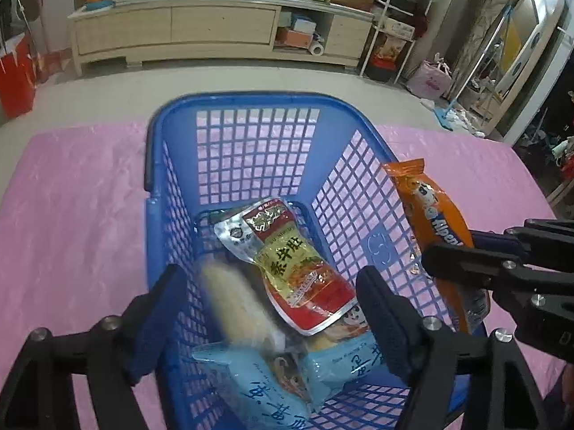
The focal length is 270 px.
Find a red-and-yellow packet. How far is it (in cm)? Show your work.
Pixel: (292, 265)
Edge pixels: (263, 282), (311, 243)
Apparent size = √((311 − 263)² + (282 − 243)²) = 62 px
Physical size ≈ 5.4 cm
Depth = focal length × physical size / apparent size = 270 × 5.4 / 62 = 23.5 cm
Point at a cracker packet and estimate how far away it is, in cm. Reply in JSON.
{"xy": [239, 306], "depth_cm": 18.1}
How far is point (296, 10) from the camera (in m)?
1.234
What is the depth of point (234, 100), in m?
0.205
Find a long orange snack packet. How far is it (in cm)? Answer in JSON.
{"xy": [435, 217], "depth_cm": 11.5}
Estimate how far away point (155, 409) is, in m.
0.154
